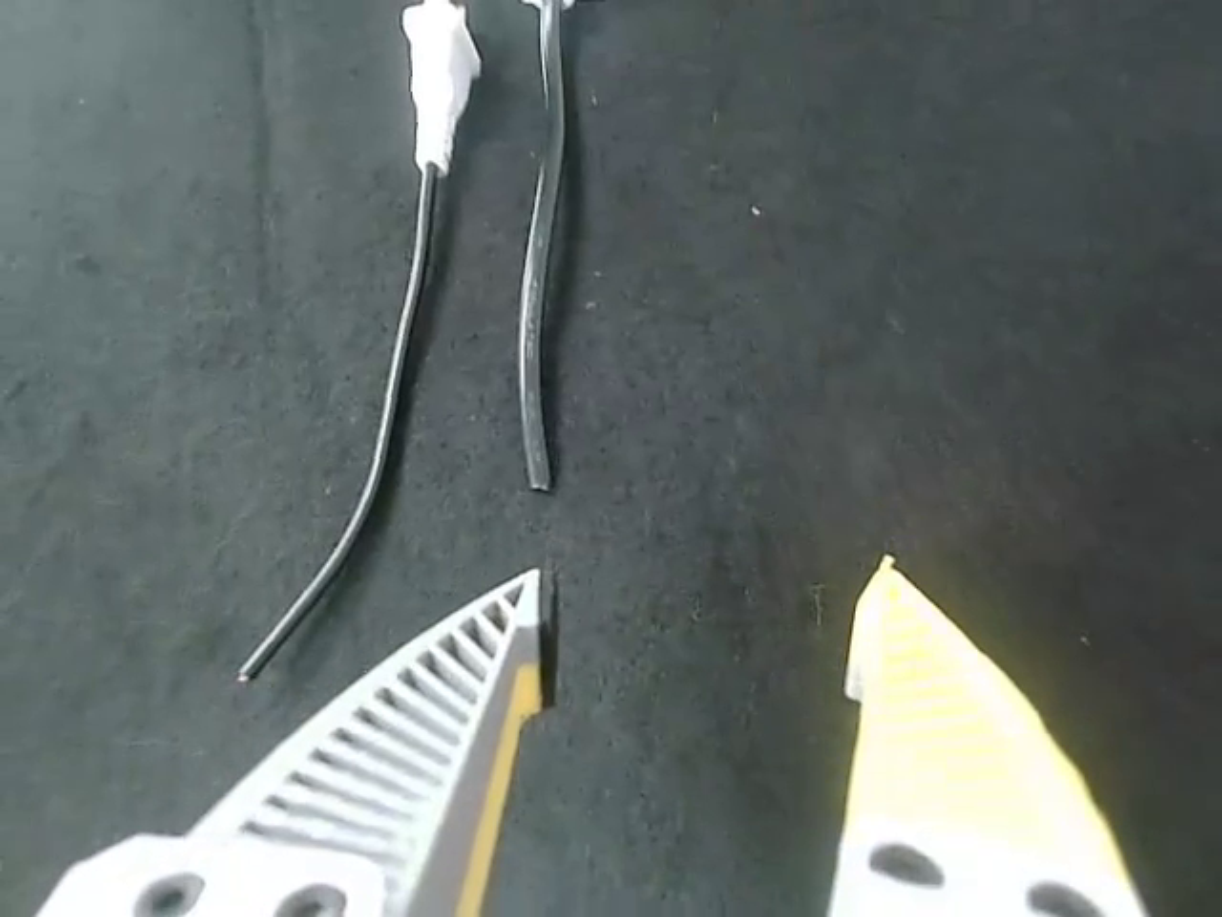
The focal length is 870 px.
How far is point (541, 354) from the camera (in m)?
0.201
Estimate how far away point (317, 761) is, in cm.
8.7
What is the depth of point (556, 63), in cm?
23.0
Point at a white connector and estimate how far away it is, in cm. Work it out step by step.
Position in the image: (443, 52)
Edge pixels: (412, 89), (471, 83)
Span in pixels = sqrt((471 - 412)^2 + (89 - 83)^2) = 59 px
Physical span: about 1.6 cm
Distance from the camera = focal length * physical span / span in pixels = 870 * 1.6 / 59 = 23.6 cm
